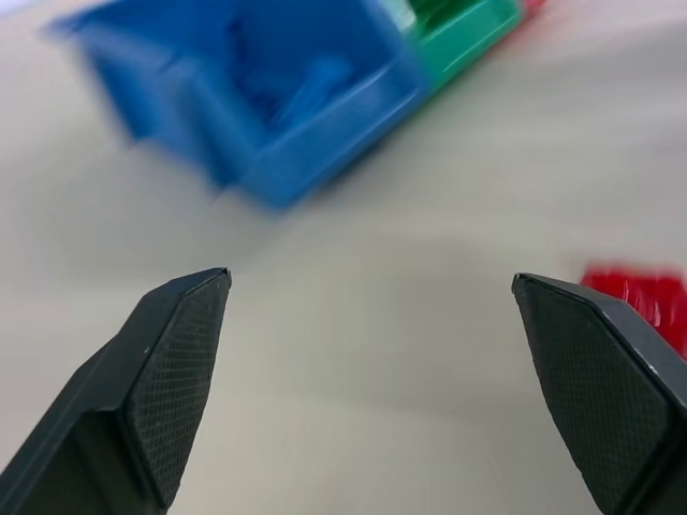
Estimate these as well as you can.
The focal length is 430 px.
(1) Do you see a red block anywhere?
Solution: Yep.
